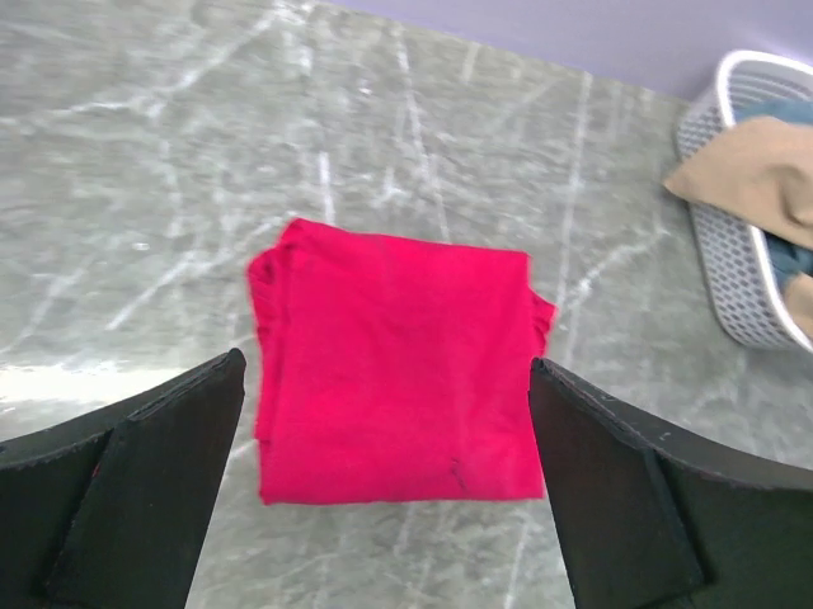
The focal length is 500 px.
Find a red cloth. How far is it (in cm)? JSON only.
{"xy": [399, 343], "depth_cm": 39.5}
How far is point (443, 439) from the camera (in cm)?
38.5
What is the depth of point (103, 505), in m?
0.081
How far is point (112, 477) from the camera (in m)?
0.083
